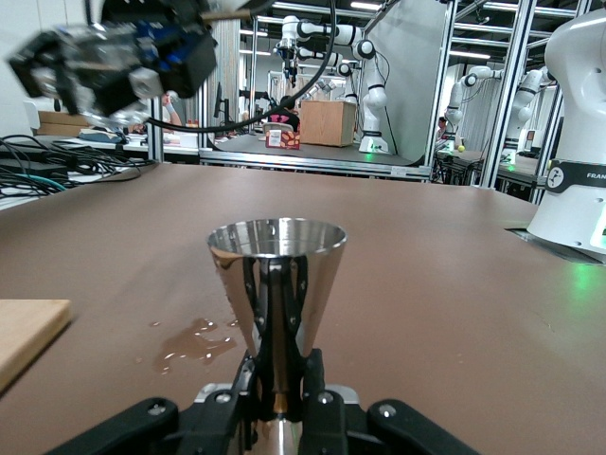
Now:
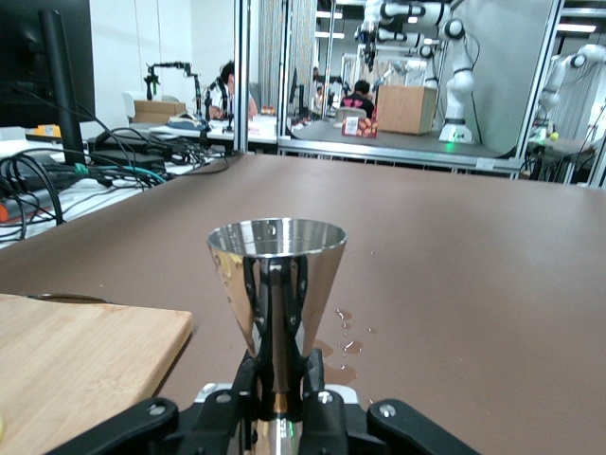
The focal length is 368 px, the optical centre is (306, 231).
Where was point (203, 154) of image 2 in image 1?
[114, 163]
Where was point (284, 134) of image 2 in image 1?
[206, 145]
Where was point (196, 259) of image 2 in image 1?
[89, 257]
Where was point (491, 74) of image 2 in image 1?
[401, 91]
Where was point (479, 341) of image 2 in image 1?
[362, 310]
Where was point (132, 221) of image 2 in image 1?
[20, 225]
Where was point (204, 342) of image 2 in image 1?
[85, 329]
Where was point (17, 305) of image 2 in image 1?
out of view
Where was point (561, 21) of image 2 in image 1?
[451, 45]
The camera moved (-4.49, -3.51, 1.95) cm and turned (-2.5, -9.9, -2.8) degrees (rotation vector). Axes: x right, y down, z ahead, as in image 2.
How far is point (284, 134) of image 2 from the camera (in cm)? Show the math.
Match in image 1: (206, 145)
Lens distortion: small
Without the rotation = (206, 145) rotated by (2.5, 9.9, 2.8) degrees = (276, 128)
Parallax in x = 276 - 284 = -8 px, too small to triangulate
Depth by eye ≈ 196.4 cm
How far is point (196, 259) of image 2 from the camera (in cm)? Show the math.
Match in image 1: (89, 257)
Lens distortion: small
Without the rotation = (89, 257) rotated by (2.5, 9.9, 2.8) degrees = (167, 231)
Parallax in x = 167 - 196 = -29 px
Pixels from centre = 167 - 306 = -139 px
Depth = (focal length · move right - pixels from centre · move ahead) / parallax = (368 · (-4.49) - (-139) · 1.95) / (-29) = (-1652.32 - (-271.05)) / (-29) = -1381.27 / (-29) = 47.6 cm
